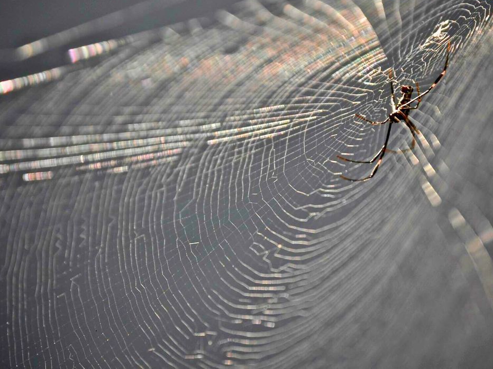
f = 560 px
Compute the depth of the spider in camera coordinates.
[A] 45.9 cm
[B] 96.7 cm
[C] 10.4 cm
[D] 21.8 cm
=> [D]
quick check: the spot at pixel [55, 193] or the spot at pixel [446, 274] closer to cam?
[A] the spot at pixel [55, 193]
[B] the spot at pixel [446, 274]
=> [A]
Which object has the greater depth, the spot at pixel [477, 201] or the spot at pixel [299, 108]?
[A] the spot at pixel [299, 108]
[B] the spot at pixel [477, 201]
=> [B]
